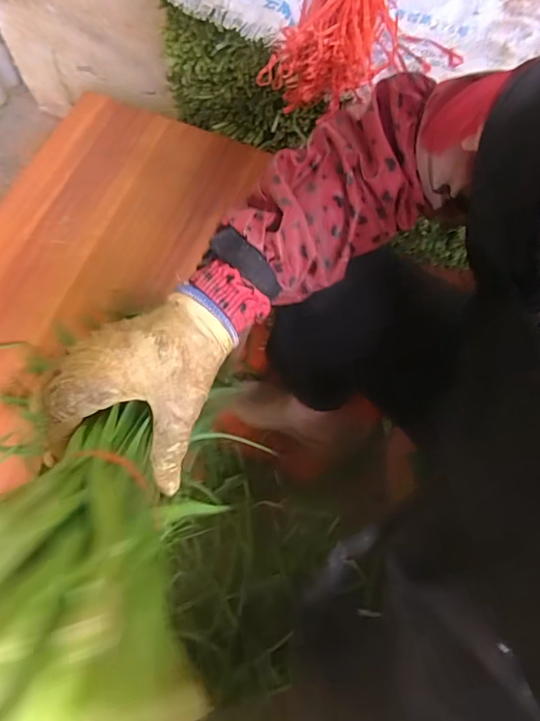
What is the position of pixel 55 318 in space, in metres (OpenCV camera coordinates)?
(-0.269, -0.055, 0.566)

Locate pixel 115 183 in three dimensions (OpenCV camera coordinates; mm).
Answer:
(-224, -258, 634)

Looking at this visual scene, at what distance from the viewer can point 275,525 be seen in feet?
2.58

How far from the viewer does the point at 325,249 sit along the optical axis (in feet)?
1.14

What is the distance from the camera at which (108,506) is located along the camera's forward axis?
0.20m

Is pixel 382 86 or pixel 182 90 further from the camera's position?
pixel 182 90

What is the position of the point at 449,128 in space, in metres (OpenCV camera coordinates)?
(0.121, -0.157, 0.299)

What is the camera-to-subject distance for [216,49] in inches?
25.94

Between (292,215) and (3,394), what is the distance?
41.1 centimetres

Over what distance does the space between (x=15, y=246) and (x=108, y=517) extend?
0.52 meters

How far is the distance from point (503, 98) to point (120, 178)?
0.52 m

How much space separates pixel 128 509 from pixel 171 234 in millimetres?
472

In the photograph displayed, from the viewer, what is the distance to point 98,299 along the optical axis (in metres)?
0.58

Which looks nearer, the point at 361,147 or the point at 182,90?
the point at 361,147

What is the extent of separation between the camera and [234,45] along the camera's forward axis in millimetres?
650

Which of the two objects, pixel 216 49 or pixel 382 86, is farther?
pixel 216 49

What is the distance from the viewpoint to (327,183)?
333 millimetres

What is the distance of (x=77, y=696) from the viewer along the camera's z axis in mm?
128

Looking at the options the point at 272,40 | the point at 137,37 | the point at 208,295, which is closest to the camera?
the point at 208,295

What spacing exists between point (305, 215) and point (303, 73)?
1.102 ft

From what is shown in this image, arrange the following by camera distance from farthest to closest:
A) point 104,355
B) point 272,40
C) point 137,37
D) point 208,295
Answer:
point 137,37
point 272,40
point 208,295
point 104,355

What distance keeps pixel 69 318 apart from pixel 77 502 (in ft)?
1.41

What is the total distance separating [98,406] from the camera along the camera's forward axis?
276 millimetres
